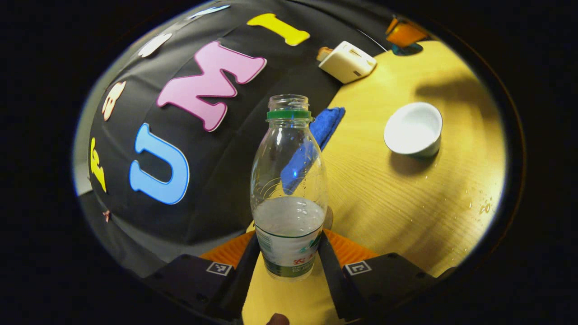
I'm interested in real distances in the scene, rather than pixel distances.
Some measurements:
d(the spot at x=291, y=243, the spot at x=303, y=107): 11 centimeters
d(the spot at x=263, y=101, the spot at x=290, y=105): 43 centimeters
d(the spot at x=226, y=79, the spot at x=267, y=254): 54 centimeters
